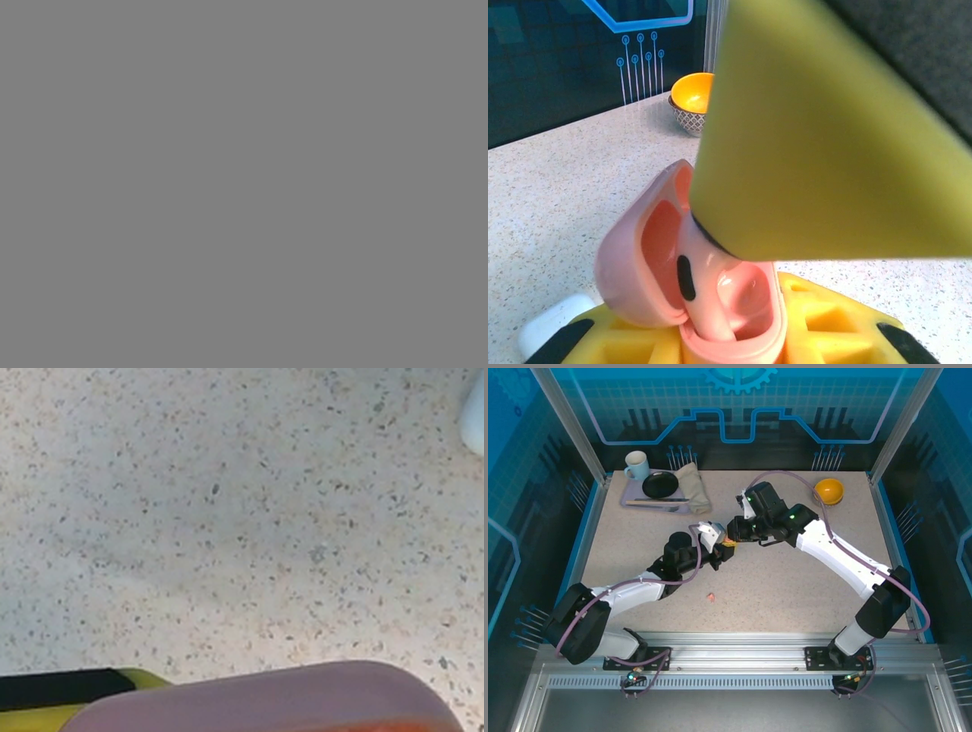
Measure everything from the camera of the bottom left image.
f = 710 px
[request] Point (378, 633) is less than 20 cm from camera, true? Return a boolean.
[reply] False
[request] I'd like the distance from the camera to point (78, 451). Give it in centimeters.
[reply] About 39.9 cm.
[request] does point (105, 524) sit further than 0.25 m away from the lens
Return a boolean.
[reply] True
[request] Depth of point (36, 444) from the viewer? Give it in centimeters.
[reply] About 41.3 cm.
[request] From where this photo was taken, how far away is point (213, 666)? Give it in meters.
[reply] About 0.344 m.
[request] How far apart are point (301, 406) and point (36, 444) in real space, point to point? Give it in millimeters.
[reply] About 161 mm.
